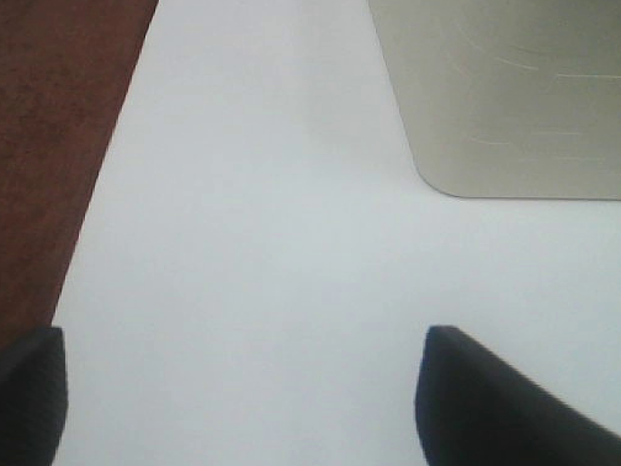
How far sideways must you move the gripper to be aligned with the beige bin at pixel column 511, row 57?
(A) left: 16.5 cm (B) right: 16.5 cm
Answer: (B)
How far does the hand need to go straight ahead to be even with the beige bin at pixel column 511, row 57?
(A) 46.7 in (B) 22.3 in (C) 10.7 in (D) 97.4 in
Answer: (C)
